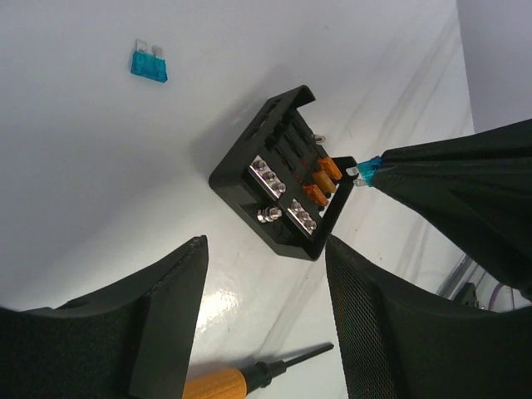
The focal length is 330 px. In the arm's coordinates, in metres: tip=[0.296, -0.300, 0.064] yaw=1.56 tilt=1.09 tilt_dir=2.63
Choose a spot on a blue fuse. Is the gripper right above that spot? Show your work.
Blue fuse: at (148, 66)
Where the gripper would land: (188, 232)
Offset right in the picture: about -0.026 m
Offset up in the picture: about 0.091 m
Picture right, in the arm's axes = (cos(yaw), sin(yaw)) = (cos(1.56), sin(1.56)) = (0.011, 1.000)
Picture up, in the arm's axes = (-sin(yaw), cos(yaw)) = (-1.000, 0.011)
Move = offset right * picture right + offset up * picture up = -0.026 * (0.011, 1.000) + 0.091 * (-1.000, 0.011) = (-0.091, -0.025) m
Target = tip + move = (0.296, -0.300) + (-0.091, -0.025) = (0.205, -0.325) m
Length of the move = sqrt((-0.091)^2 + (-0.025)^2) = 0.094 m
Lined up (within 0.02 m)? 0.094 >= 0.02, so no
